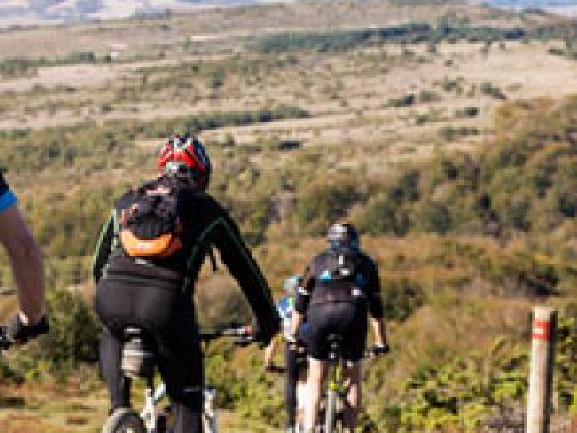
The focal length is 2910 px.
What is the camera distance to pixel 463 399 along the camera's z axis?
30.1 metres

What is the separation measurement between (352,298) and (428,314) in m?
36.0

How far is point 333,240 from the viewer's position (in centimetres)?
2196

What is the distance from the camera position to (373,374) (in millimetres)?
47014

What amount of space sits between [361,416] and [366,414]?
0.77m

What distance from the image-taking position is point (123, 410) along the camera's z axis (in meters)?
13.7

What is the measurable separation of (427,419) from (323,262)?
7.34 metres

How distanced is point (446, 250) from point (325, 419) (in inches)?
2233

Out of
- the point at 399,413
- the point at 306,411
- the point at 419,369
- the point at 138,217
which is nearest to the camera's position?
the point at 138,217

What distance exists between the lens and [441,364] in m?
42.4

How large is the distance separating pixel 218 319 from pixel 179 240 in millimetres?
49825

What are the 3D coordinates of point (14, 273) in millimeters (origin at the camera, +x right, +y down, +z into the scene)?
(-1014, 212, 10748)

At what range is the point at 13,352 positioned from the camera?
5047cm

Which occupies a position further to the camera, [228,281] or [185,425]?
[228,281]

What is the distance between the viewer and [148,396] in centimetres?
1437

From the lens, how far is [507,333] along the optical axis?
55224 millimetres

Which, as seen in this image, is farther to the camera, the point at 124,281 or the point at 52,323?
the point at 52,323

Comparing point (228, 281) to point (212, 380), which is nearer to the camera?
point (212, 380)

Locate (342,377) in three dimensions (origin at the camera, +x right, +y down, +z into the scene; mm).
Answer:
(424, 1262, 22827)

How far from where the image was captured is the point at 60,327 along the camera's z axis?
50.9 meters

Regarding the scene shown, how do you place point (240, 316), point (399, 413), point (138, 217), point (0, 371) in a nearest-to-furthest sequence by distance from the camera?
point (138, 217) → point (399, 413) → point (0, 371) → point (240, 316)

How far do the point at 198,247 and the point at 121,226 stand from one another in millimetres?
460

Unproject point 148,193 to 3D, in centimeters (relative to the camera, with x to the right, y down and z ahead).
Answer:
(-66, -11, 1374)
